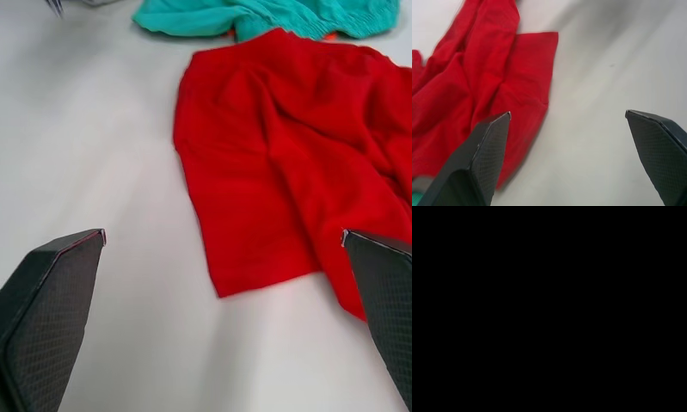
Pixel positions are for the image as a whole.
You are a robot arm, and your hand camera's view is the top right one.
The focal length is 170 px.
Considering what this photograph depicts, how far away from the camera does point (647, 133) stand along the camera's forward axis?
7.9cm

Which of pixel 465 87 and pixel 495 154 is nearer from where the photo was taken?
pixel 495 154

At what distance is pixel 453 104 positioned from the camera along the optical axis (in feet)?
0.728

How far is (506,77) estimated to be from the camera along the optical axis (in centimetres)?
24.5

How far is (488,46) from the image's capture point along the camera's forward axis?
25.9 centimetres

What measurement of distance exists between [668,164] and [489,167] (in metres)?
0.071

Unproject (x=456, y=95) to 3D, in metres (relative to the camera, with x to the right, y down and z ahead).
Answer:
(-0.124, -0.010, 0.223)

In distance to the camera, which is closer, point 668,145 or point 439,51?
point 668,145

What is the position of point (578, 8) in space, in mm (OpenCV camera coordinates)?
(51, -166, 295)

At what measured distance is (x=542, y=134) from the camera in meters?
0.194

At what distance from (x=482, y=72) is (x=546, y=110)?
114mm

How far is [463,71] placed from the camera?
249 mm

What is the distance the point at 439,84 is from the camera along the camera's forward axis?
22.0cm

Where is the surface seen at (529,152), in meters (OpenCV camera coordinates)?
(-0.022, 0.055, 0.187)

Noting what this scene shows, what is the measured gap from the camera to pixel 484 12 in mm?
281

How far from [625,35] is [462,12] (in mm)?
291

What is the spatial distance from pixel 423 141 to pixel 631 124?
237 millimetres

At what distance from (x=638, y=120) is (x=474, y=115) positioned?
176 millimetres

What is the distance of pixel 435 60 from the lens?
263mm

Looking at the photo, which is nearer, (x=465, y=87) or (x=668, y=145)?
(x=668, y=145)

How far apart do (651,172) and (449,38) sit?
34.5 centimetres
